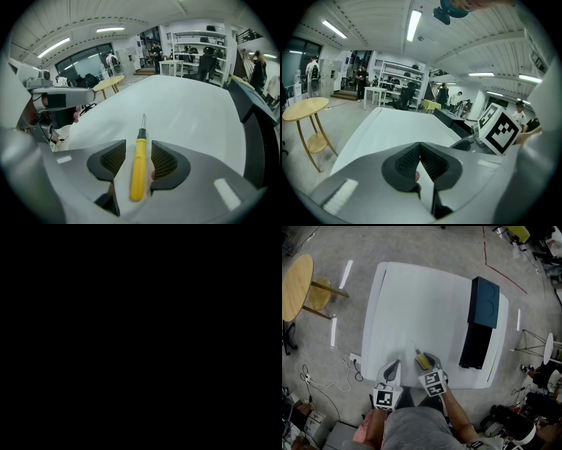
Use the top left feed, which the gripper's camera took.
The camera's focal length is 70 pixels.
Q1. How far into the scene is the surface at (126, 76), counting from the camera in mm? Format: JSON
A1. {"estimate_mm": 4025}

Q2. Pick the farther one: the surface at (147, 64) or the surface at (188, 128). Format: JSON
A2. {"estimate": "surface at (147, 64)"}

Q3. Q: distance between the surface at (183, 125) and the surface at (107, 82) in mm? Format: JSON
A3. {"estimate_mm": 1187}

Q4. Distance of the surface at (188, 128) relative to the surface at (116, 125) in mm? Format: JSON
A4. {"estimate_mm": 182}

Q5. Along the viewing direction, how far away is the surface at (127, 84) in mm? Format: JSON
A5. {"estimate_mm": 3008}

